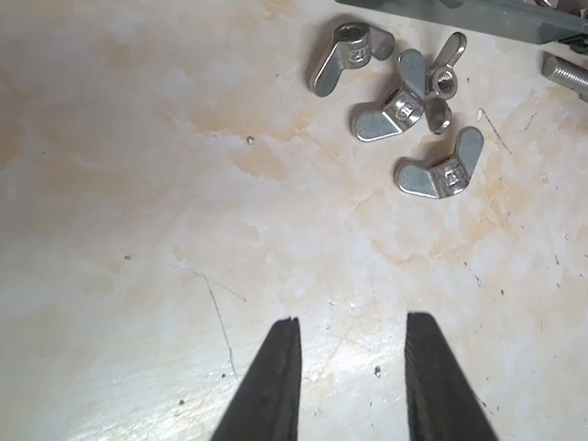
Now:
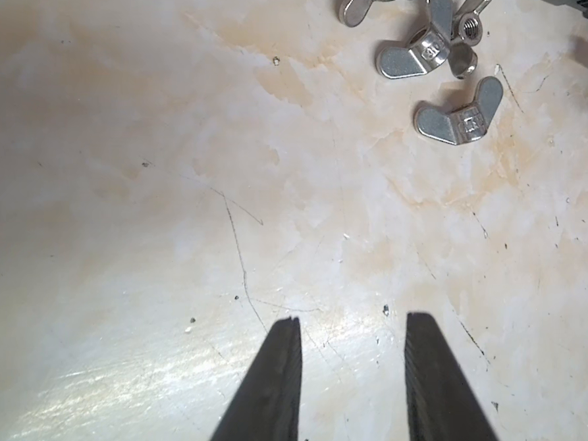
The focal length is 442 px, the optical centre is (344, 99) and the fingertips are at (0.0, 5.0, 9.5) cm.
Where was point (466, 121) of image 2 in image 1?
[447, 175]
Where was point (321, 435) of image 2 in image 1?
out of view
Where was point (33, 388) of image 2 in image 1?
out of view
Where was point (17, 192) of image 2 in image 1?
[8, 299]
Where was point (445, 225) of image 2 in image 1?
[435, 278]
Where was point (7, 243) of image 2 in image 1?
[1, 348]
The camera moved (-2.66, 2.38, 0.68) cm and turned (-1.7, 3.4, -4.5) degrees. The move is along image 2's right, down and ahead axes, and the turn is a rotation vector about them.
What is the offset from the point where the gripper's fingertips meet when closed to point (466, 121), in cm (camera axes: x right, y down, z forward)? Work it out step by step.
Same point in image 1: (447, 175)
Lens distortion: small
Corrected for the turn = (447, 175) rotated by (1.7, -3.4, 4.5) degrees = (414, 167)
Shift in x = 414 - 466 = -52 px
Pixels from centre = 414 - 344 = 70 px
Depth = (focal length * move right - pixels from centre * move ahead) / shift = (442 * (-2.66) - 70 * 0.68) / (-52) = (-1175.72 - 47.6) / (-52) = -1223.32 / (-52) = 23.5 cm
Right of the camera = (x - centre x) * depth / focal length = (466 - 344) * 23.5 / 442 = 6.5 cm
Down from the camera = (y - centre y) * depth / focal length = (121 - 99) * 23.5 / 442 = 1.2 cm
From the fingertips = (right, down, depth) - fingertips = (6.5, 1.2, 23.5) - (0.0, 5.0, 9.5) = (6.5, -3.8, 14.0) cm
Between the fingers? no
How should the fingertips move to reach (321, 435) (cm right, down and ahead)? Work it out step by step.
Same point in image 1: out of view, so can't triangulate
Depth by eye: about 19.4 cm
Right of the camera: about -1.0 cm
Down from the camera: about 13.9 cm
From the fingertips = (right, down, depth) - fingertips = (-1.0, 13.9, 19.4) - (0.0, 5.0, 9.5) = (-1.0, 8.9, 9.9) cm
Between the fingers? no
